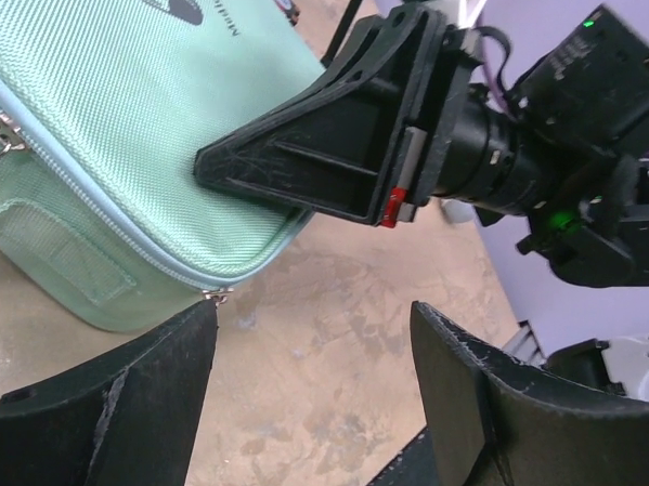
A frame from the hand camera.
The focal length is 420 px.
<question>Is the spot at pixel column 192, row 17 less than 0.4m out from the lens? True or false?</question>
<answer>True</answer>
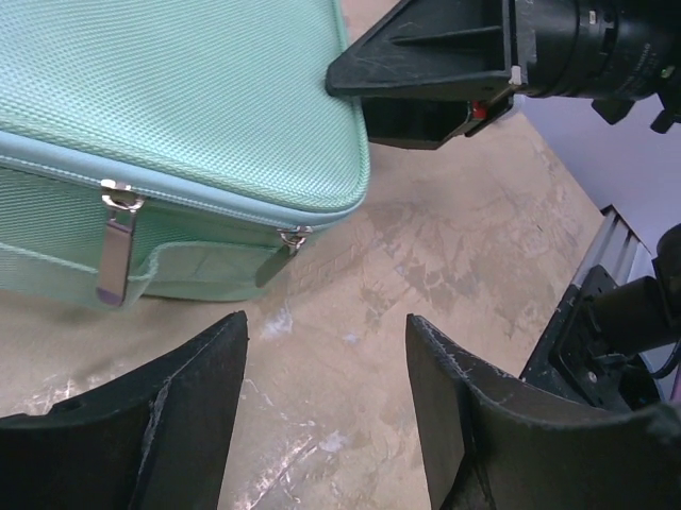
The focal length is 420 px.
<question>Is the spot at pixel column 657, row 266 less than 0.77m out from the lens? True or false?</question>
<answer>True</answer>
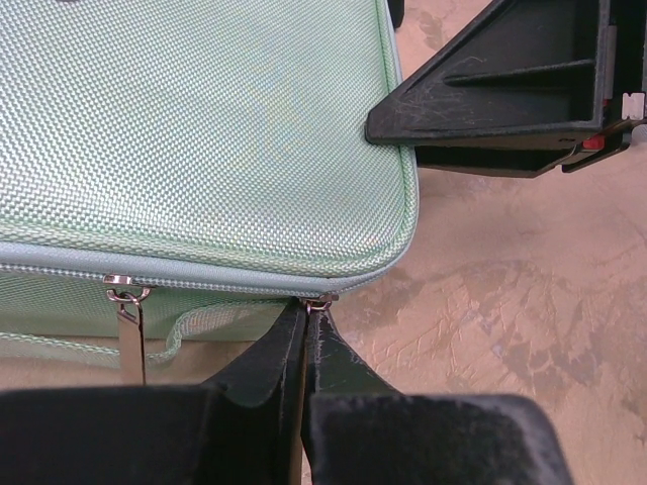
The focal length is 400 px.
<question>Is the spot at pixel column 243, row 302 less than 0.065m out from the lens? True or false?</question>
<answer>False</answer>
